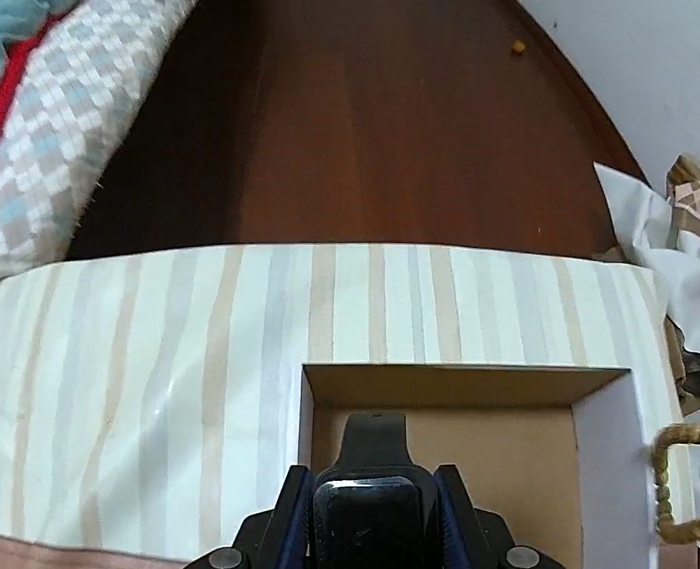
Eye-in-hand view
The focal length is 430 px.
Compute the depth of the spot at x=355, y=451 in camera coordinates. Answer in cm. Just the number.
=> 11.1
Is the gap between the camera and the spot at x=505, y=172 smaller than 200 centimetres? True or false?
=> true
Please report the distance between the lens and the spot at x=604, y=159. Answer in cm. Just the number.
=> 105.2
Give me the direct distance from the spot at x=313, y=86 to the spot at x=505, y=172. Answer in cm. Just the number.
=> 57.7
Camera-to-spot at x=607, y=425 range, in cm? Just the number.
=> 20.5
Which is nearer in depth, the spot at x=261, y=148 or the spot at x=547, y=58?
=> spot at x=261, y=148
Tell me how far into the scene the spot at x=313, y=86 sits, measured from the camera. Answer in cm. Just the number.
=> 113.5
